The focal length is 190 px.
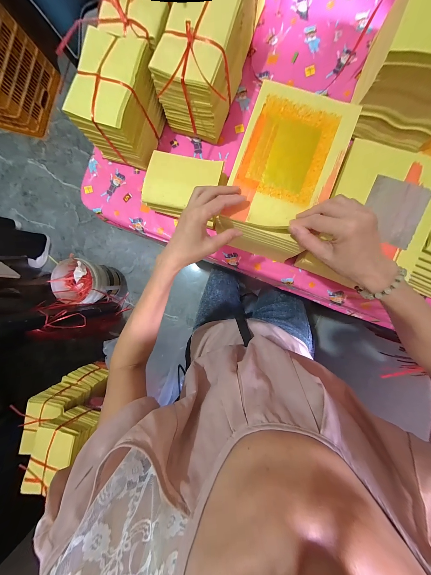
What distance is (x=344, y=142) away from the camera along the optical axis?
30.0 centimetres

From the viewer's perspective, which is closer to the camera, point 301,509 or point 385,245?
point 301,509

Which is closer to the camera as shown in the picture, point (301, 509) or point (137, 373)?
point (301, 509)

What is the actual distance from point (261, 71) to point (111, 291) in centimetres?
114.8

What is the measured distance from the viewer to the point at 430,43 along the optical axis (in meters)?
0.30

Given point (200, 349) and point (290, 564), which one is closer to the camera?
point (290, 564)

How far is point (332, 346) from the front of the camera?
0.93 m

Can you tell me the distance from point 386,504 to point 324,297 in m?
0.34

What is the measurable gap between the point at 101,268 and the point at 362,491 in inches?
47.28

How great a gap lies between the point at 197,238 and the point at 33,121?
1.69m

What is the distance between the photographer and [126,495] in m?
0.17

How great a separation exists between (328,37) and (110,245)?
50.67 inches

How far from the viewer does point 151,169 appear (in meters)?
0.41

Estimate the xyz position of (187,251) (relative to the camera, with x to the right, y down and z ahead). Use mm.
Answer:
(-42, -55, 292)

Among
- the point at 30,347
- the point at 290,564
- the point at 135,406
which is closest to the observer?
the point at 290,564

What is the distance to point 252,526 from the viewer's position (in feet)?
0.45

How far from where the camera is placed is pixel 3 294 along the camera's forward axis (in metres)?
1.16

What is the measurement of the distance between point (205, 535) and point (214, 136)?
594 millimetres

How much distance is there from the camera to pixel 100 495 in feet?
0.54

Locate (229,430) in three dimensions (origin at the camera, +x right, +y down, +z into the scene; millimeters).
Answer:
(16, 158, 214)

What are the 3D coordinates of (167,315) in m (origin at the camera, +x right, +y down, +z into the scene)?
(-0.302, 0.173, 1.221)

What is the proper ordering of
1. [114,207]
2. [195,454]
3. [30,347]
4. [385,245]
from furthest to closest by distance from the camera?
[30,347] → [114,207] → [385,245] → [195,454]

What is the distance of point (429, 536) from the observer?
0.14m
